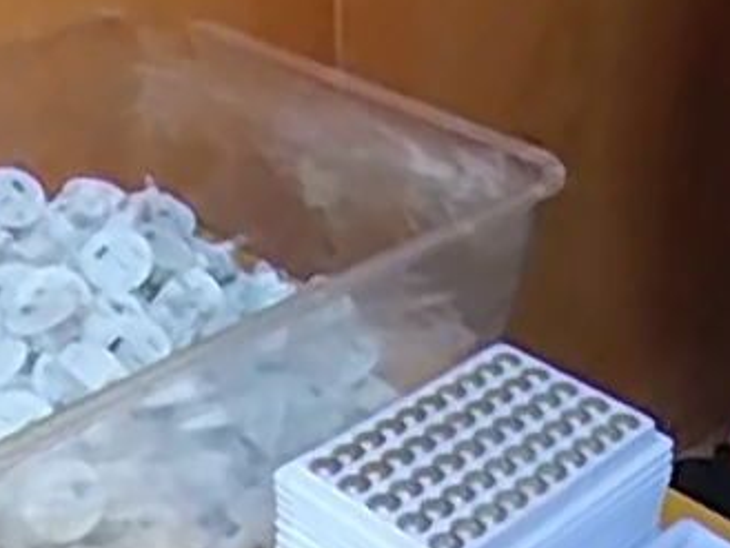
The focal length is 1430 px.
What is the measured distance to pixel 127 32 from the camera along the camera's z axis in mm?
746

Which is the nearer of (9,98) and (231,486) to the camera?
(231,486)

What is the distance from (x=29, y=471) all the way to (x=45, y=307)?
0.097 metres

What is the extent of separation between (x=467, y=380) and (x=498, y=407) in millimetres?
20

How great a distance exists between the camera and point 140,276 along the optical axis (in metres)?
0.655

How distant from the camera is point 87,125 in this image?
2.506ft

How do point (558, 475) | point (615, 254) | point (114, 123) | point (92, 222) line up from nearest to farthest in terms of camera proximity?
point (558, 475) < point (92, 222) < point (114, 123) < point (615, 254)

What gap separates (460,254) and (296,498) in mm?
127

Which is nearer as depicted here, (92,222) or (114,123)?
(92,222)

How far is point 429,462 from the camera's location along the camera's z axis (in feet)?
1.732

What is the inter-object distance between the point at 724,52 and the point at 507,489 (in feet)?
2.340

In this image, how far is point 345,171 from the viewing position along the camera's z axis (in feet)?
2.218

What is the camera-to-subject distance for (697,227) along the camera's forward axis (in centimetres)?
132.8

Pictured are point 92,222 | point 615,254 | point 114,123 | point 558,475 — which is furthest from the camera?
point 615,254

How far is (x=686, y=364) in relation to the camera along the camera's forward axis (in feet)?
4.878

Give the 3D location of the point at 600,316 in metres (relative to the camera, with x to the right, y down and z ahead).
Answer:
(0.246, 0.044, 1.489)

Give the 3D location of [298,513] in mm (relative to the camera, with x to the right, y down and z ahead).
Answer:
(-25, 89, 533)

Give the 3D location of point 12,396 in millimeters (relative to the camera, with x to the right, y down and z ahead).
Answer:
(-146, 51, 599)

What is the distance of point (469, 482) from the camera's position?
0.519 m

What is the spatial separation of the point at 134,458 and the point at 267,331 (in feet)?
0.356

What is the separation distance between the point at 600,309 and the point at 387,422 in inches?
37.85

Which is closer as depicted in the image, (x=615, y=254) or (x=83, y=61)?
(x=83, y=61)

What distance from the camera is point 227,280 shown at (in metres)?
0.706
